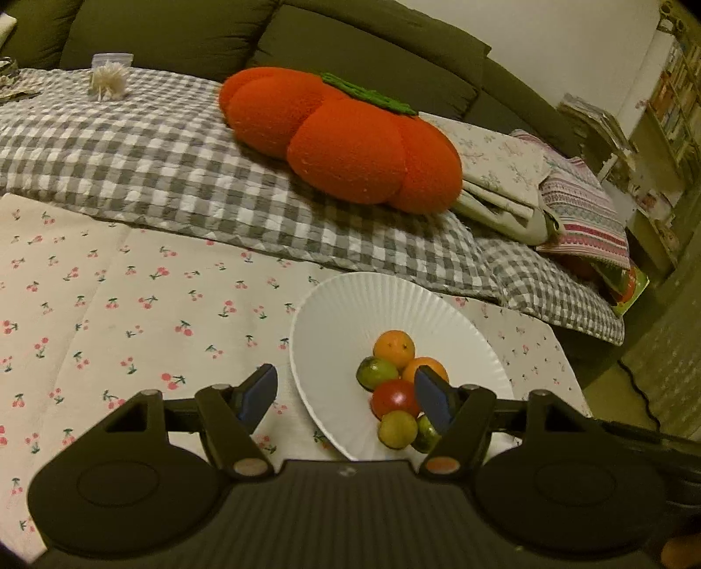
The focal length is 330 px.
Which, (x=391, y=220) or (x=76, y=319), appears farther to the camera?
(x=391, y=220)

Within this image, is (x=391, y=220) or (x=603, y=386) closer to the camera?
(x=391, y=220)

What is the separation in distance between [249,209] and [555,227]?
55.5cm

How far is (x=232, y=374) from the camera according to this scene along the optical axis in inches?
8.62

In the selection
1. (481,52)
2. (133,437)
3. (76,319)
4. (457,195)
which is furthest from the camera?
(481,52)

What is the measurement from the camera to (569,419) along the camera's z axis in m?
0.068

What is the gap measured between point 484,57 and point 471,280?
79.4 cm

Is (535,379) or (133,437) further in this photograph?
(535,379)

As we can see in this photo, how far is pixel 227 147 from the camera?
13.10 inches

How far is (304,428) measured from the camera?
216 mm

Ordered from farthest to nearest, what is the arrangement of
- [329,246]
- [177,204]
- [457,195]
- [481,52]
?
[481,52]
[457,195]
[329,246]
[177,204]

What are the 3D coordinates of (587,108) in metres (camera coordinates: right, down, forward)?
(0.914, -0.707, 0.826)

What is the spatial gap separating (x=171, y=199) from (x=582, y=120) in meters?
1.352

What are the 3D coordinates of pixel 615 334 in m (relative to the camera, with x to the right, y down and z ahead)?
(0.700, 0.103, 0.631)

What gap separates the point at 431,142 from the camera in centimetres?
36.6

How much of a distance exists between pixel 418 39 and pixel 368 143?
62.5cm

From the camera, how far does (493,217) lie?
0.555 m

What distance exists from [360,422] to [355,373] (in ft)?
0.163

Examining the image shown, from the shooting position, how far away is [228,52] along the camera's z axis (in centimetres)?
57.7

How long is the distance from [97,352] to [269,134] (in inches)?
10.31

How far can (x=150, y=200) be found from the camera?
0.889 feet

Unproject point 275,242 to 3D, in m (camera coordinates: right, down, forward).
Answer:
(-0.072, -0.053, 0.323)

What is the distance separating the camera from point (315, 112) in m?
0.302
